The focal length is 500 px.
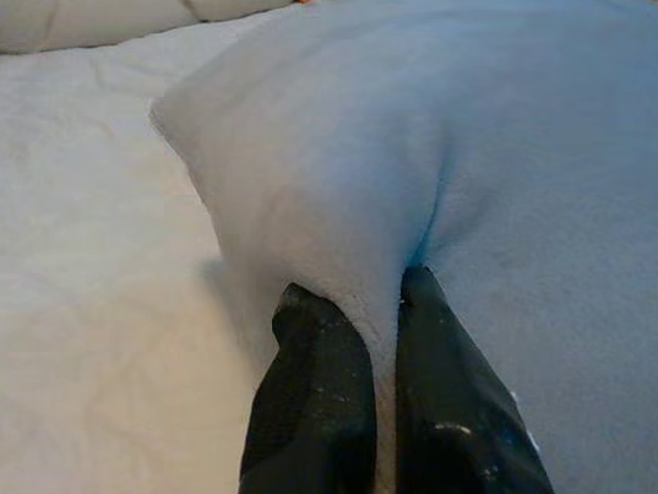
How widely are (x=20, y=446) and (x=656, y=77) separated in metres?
0.381

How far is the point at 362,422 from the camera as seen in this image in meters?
0.062

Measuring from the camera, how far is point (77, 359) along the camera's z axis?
0.369 m

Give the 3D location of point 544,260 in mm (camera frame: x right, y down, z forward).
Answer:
(43, 3, 101)

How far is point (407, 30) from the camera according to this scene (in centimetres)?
14.5

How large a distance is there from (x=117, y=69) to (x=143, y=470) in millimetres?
752

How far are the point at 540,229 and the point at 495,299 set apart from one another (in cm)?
2.1

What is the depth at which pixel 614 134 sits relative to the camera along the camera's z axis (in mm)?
121

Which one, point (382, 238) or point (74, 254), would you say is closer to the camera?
point (382, 238)

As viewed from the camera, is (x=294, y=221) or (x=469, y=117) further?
(x=469, y=117)

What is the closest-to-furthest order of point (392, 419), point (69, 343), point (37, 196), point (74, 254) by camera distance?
point (392, 419)
point (69, 343)
point (74, 254)
point (37, 196)

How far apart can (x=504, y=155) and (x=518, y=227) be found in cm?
1.8

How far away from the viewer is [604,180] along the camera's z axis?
0.113m

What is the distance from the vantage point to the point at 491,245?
0.102 metres

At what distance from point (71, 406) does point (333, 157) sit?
12.75 inches

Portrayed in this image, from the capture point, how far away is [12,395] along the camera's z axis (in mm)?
348

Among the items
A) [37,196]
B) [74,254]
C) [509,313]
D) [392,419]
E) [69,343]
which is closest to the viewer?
[392,419]

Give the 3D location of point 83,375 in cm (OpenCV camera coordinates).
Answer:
(-17.6, 9.3, 35.6)

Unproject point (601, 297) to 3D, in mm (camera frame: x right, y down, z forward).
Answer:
(52, 10, 96)

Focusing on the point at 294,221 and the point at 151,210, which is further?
the point at 151,210

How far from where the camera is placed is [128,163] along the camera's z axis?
60.0cm

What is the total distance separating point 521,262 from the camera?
0.330ft

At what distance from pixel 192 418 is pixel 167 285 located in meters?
0.138
